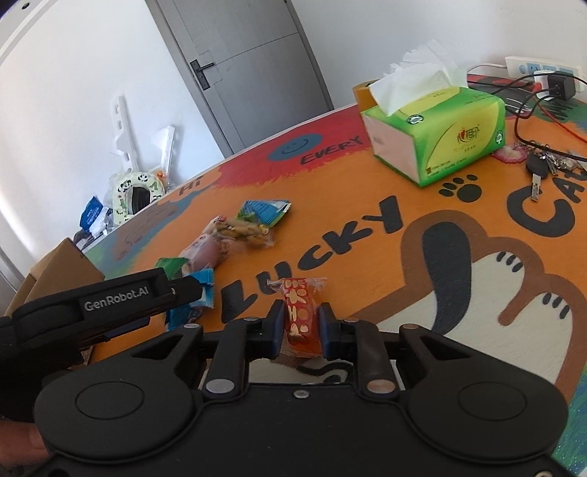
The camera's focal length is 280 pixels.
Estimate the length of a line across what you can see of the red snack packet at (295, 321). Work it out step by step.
Actual span ≈ 3.8 cm
Edge pixels: (294, 355), (298, 277)
Apparent span = √((298 − 294)² + (355 − 277)²) = 78 px
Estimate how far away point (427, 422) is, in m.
0.042
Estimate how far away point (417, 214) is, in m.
0.210
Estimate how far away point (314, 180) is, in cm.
31.6
